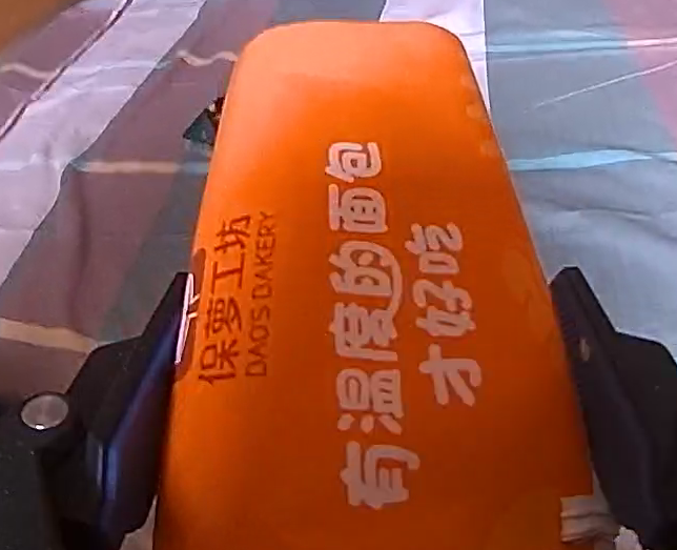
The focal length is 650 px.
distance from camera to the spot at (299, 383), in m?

roughly 0.089 metres

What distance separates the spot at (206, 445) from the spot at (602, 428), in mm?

roughly 54 millimetres

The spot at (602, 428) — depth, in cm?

roughly 8.5 centimetres

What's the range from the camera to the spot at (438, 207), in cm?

roughly 10.9 centimetres

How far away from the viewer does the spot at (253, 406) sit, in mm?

roughly 88 millimetres

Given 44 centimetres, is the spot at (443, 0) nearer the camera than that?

no

